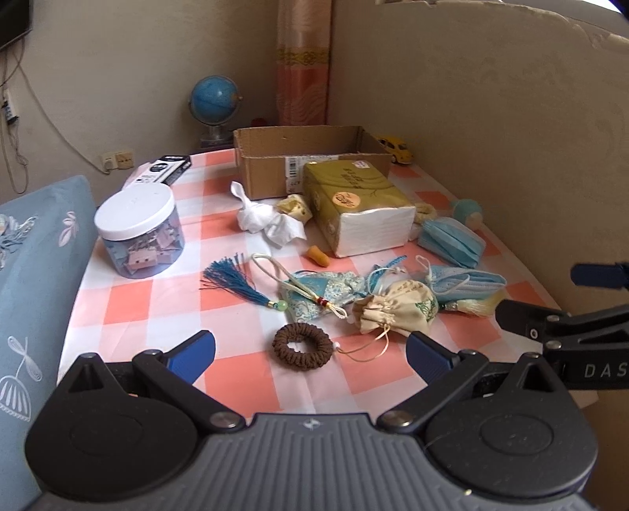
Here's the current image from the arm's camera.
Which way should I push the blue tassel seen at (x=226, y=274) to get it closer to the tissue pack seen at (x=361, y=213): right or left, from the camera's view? right
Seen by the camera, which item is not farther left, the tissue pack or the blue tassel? the tissue pack
